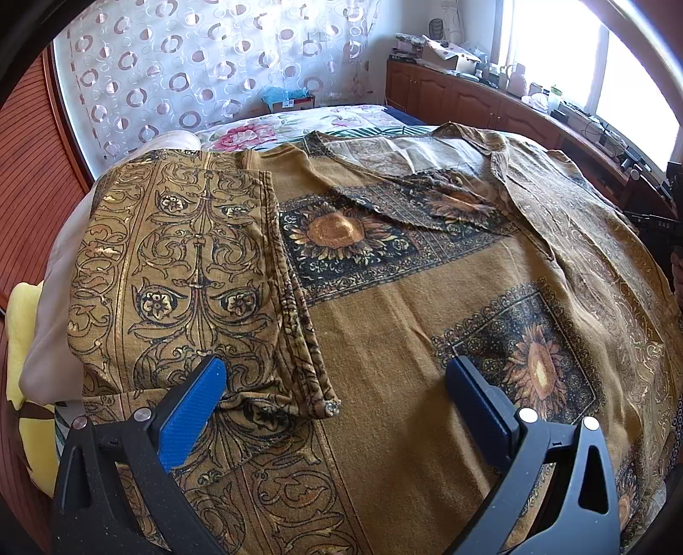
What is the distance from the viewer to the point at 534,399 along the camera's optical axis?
91mm

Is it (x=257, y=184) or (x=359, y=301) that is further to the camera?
(x=257, y=184)

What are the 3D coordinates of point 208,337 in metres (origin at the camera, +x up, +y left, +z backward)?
(-0.022, 0.057, -0.109)

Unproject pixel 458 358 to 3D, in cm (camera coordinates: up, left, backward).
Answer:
(-2.9, -5.1, -9.8)

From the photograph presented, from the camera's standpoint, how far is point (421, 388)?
0.102 metres

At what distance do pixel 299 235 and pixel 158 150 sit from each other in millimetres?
140

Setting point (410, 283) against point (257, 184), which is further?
point (257, 184)

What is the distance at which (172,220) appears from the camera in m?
0.131

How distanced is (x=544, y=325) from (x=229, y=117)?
6.552 ft

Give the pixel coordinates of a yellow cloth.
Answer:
(25, 341)

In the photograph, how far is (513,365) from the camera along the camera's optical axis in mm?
103

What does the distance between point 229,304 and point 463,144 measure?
298 mm

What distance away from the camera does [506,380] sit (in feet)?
0.324

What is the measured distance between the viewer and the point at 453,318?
121mm

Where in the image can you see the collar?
(504,157)

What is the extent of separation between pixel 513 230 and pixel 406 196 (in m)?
0.085

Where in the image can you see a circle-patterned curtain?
(205, 64)

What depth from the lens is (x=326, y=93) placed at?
1.575 meters

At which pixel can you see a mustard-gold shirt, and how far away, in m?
(384, 308), 0.126 m

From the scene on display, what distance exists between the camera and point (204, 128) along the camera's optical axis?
4.686ft

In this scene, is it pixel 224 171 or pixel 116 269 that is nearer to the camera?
pixel 116 269
